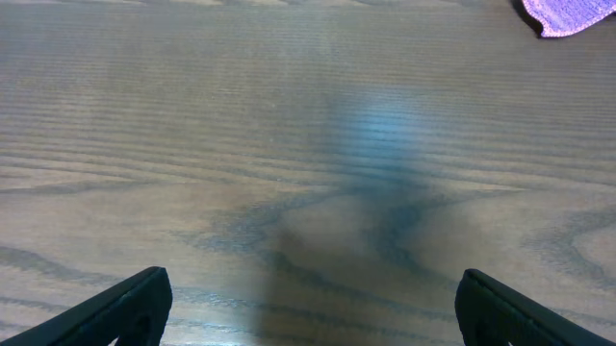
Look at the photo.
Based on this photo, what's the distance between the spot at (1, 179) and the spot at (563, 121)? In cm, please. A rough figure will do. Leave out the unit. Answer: 41
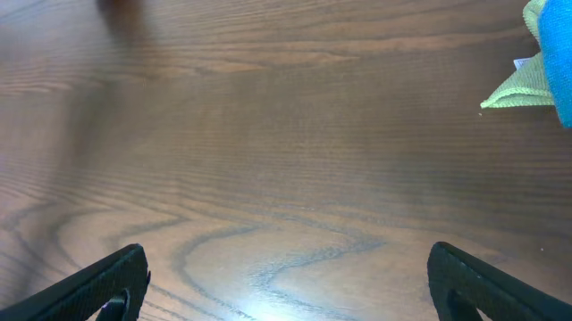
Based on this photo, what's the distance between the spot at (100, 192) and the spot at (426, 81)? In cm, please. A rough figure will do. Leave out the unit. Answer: 39
